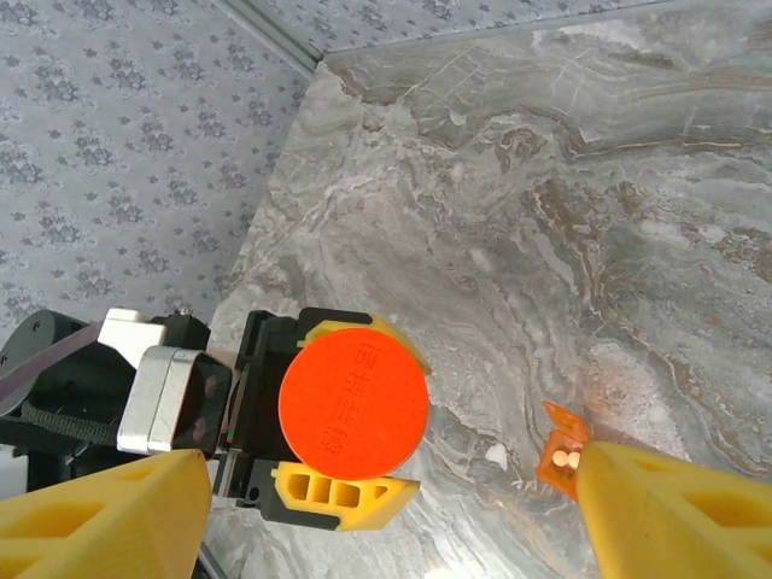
Q: If I drag the white fleck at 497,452 straight toward the orange round cap at 352,395, which way does it move in the image, right or left?
A: left
Q: In Hebrew reading order, which of the white fleck or the orange round cap at 352,395 would be read first?
A: the white fleck
Q: For which would a laser rangefinder at the camera measure a shorter light flight time: the white fleck or the orange round cap at 352,395?
A: the orange round cap
Q: Suppose someone insists the white fleck is not farther from the camera than the orange round cap at 352,395. Are they wrong or right?
A: wrong
